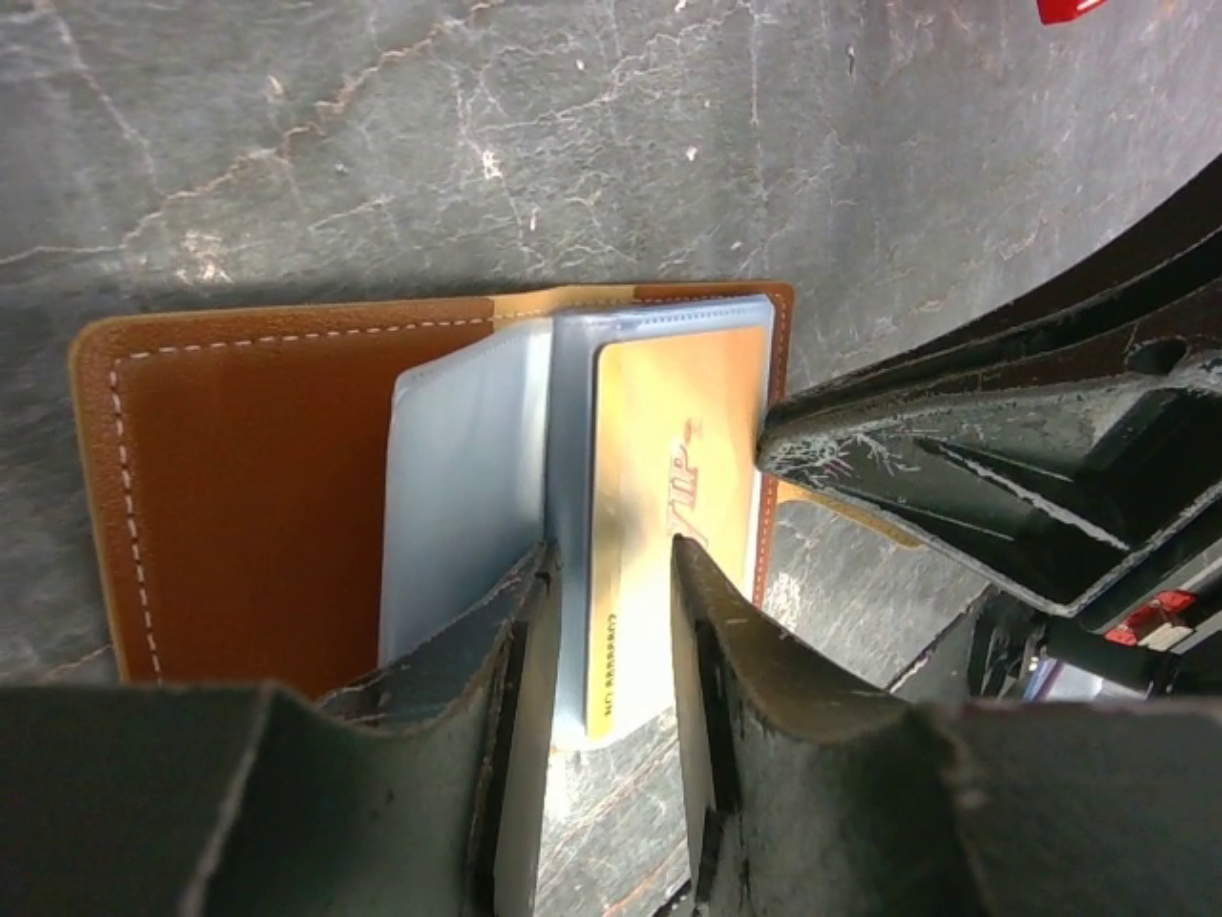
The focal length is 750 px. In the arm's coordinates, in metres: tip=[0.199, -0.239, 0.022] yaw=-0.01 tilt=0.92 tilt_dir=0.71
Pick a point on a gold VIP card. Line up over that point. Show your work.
Gold VIP card: at (669, 478)
Where the gripper would land: (608, 558)
Offset right in the image ≈ 0.018 m
Offset up in the image ≈ 0.012 m
Image right, in the arm's axes = (cos(yaw), sin(yaw)) = (cos(-0.01), sin(-0.01)) = (1.000, -0.010)
Image up, in the arm's axes = (-sin(yaw), cos(yaw)) = (0.010, 1.000)
Move = offset right × image right + offset up × image up = 0.018 × (1.000, -0.010) + 0.012 × (0.010, 1.000) = (0.018, 0.012) m
Target = tip + move = (0.199, -0.239) + (0.018, 0.012) = (0.217, -0.227) m
Distance to move = √(0.018² + 0.012²) = 0.022 m
Lined up to begin with (within 0.02 m)? 0.022 ≥ 0.02, so no
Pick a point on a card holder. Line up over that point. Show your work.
Card holder: at (251, 497)
Where the gripper would land: (608, 558)
Offset right in the image ≈ -0.060 m
Offset up in the image ≈ 0.025 m
Image right, in the arm's axes = (cos(yaw), sin(yaw)) = (cos(-0.01), sin(-0.01)) = (1.000, -0.010)
Image up, in the arm's axes = (-sin(yaw), cos(yaw)) = (0.010, 1.000)
Move = offset right × image right + offset up × image up = -0.060 × (1.000, -0.010) + 0.025 × (0.010, 1.000) = (-0.060, 0.026) m
Target = tip + move = (0.199, -0.239) + (-0.060, 0.026) = (0.139, -0.213) m
Distance to move = √((-0.060)² + 0.026²) = 0.065 m
Lined up to begin with (within 0.02 m)? 0.065 ≥ 0.02, so no
